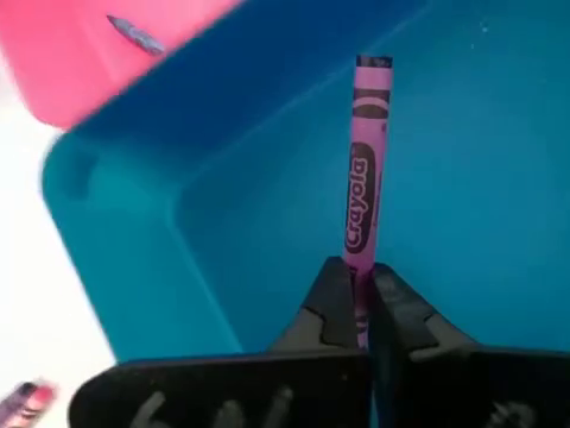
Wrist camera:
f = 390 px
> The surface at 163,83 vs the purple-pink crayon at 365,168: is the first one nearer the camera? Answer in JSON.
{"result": false}
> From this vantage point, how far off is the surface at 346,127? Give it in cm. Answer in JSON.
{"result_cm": 19.9}
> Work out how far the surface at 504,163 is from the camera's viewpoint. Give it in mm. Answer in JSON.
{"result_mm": 171}
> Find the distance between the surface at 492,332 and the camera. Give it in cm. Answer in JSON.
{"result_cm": 15.9}
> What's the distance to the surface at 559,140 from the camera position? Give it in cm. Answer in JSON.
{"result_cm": 16.4}
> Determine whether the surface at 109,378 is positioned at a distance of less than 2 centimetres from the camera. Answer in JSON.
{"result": false}
